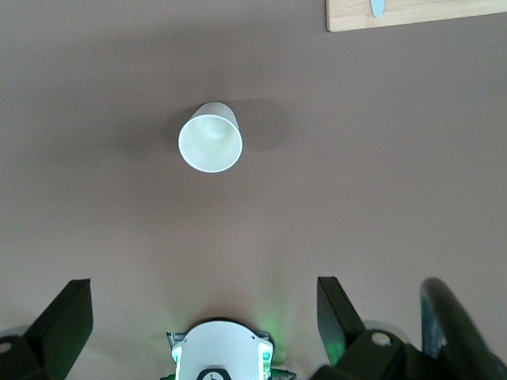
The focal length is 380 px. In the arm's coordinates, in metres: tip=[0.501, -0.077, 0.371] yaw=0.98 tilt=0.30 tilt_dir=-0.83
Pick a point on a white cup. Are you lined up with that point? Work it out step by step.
White cup: at (211, 140)
Going straight down, the gripper lands at: (237, 77)
Gap right in the image ≈ -0.036 m
Gap up in the image ≈ -0.079 m
Image right, in the arm's axes = (cos(yaw), sin(yaw)) = (cos(0.98), sin(0.98)) = (0.557, 0.830)
Image up, in the arm's axes = (-sin(yaw), cos(yaw)) = (-0.830, 0.557)
Move = gap right · image right + gap up · image up = -0.036 · (0.557, 0.830) + (-0.079) · (-0.830, 0.557) = (0.046, -0.074) m
Target = tip + move = (0.501, -0.077) + (0.046, -0.074) = (0.547, -0.151) m
Distance to move = √(0.046² + (-0.074)²) = 0.087 m
Lined up (within 0.02 m)? 0.087 ≥ 0.02, so no
